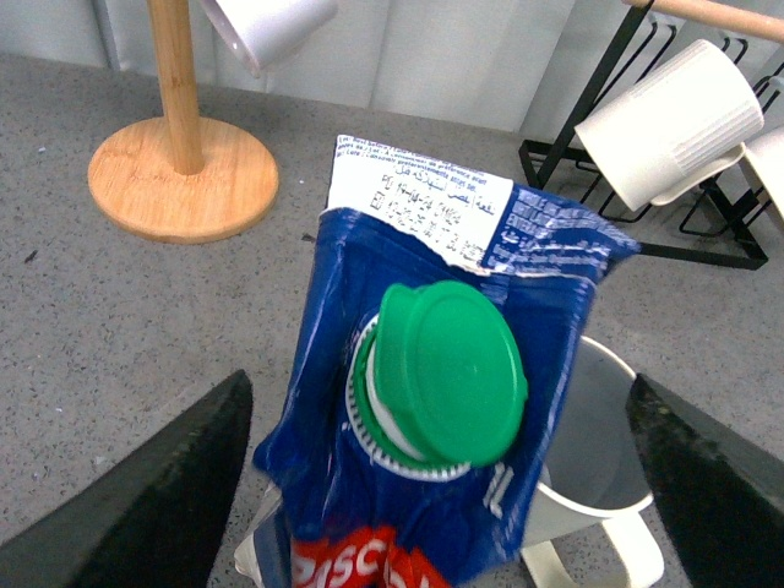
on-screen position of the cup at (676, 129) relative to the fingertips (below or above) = above
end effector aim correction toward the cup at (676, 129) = 18.6 cm right and 0.3 cm up
